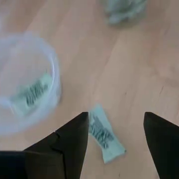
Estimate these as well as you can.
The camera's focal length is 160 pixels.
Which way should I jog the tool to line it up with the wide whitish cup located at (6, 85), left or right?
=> left
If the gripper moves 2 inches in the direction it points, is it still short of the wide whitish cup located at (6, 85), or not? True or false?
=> true
